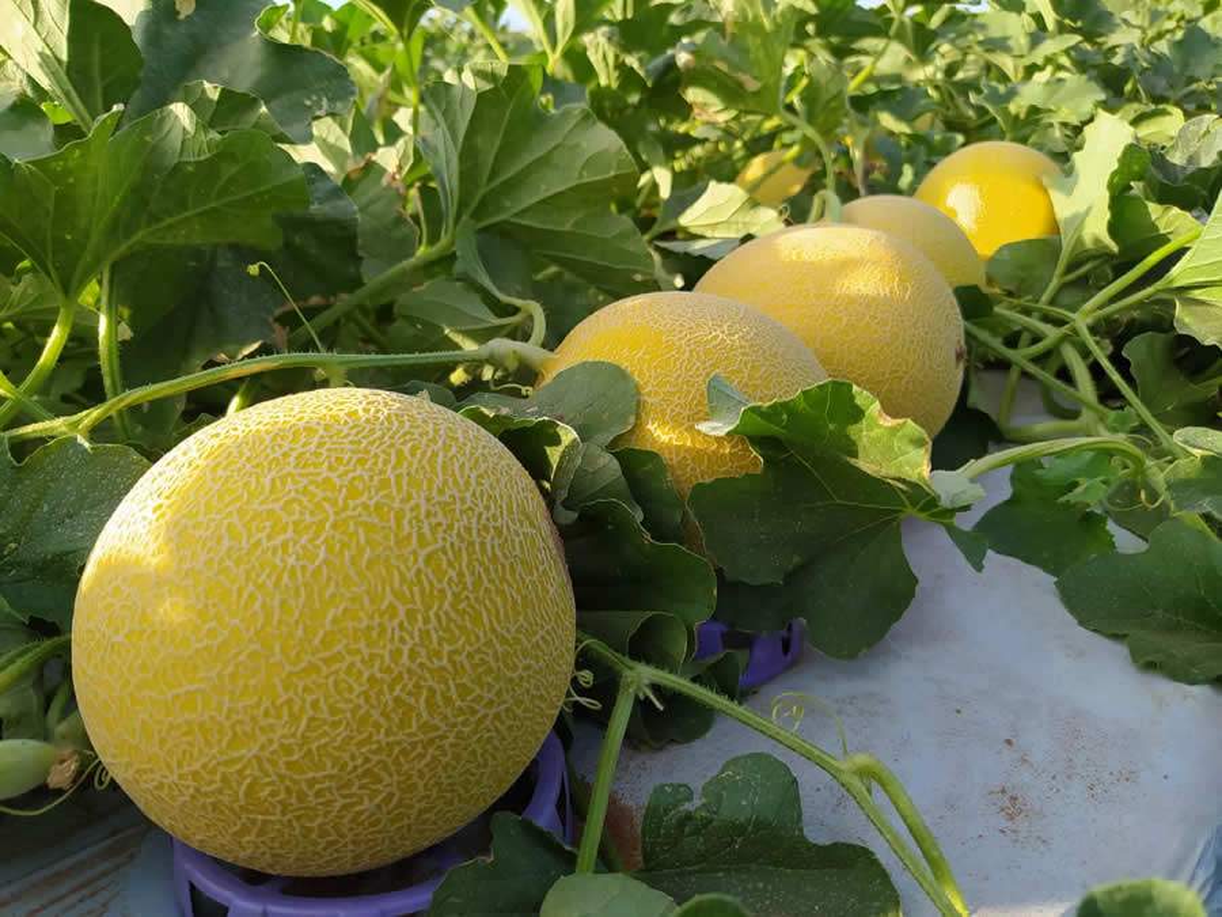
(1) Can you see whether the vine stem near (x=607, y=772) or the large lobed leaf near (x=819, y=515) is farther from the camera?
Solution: the large lobed leaf
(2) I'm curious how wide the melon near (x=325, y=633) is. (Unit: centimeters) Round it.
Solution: 18 cm
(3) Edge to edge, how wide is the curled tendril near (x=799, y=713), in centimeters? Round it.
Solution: 2 cm
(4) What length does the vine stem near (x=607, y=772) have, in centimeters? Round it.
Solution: 7 cm
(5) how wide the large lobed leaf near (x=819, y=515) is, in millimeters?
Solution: 112 mm
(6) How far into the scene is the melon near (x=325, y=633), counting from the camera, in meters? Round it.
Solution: 0.56 m
